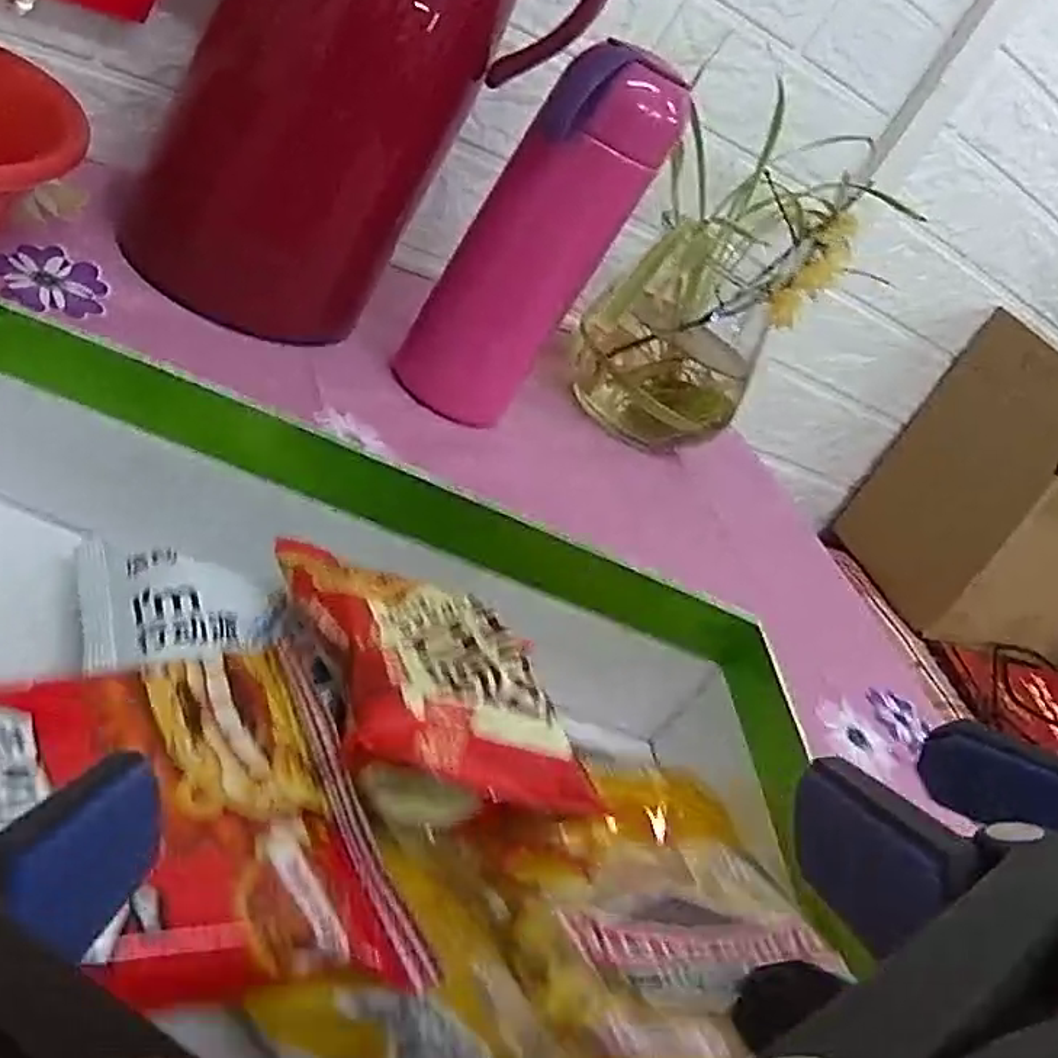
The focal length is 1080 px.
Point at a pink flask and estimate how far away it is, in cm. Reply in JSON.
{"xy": [542, 235], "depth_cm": 48.8}
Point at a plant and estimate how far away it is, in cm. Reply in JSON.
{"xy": [672, 366], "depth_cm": 60.1}
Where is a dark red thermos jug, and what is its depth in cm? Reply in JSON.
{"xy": [382, 32], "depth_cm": 44.3}
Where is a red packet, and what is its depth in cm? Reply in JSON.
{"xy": [447, 671], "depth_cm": 26.5}
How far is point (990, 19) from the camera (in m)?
0.63
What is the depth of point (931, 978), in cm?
7.1
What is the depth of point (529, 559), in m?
0.35
